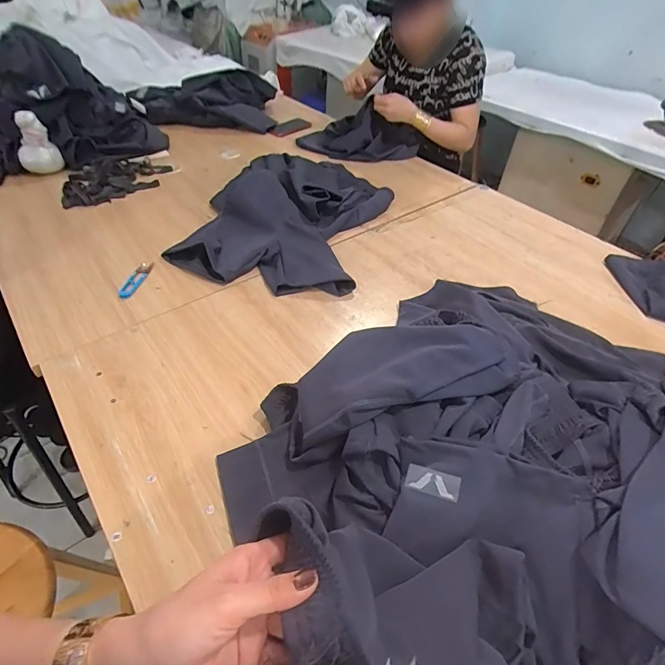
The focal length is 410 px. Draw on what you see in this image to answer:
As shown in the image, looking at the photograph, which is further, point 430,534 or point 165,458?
point 165,458

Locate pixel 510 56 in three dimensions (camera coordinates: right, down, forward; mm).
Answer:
(929, -1440, 2139)

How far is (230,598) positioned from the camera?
0.816 feet

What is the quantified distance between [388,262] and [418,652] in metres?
0.726

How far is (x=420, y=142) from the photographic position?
130.8cm

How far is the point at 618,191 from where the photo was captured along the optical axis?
1685mm

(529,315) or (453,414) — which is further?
(529,315)

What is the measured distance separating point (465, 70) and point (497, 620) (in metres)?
1.281

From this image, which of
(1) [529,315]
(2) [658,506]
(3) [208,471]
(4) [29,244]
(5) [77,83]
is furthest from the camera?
(5) [77,83]

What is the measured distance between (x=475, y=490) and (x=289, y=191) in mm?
788

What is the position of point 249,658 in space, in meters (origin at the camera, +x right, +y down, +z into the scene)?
(-0.055, 0.216, 0.272)

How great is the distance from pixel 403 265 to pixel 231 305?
1.273 feet

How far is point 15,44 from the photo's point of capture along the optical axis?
103.5 centimetres

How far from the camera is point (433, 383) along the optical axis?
507 millimetres

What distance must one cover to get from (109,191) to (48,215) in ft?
0.492

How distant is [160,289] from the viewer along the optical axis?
80.8 cm

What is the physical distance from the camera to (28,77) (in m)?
1.028

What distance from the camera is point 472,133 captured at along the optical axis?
1.256 metres

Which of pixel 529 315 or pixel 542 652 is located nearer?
pixel 542 652

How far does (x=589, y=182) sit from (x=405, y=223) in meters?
1.206

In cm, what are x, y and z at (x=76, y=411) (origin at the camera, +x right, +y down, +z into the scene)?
(-38.0, 11.6, 60.5)

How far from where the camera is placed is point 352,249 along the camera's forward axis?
95.7cm

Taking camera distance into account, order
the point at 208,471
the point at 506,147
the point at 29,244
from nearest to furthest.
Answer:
the point at 208,471 < the point at 29,244 < the point at 506,147
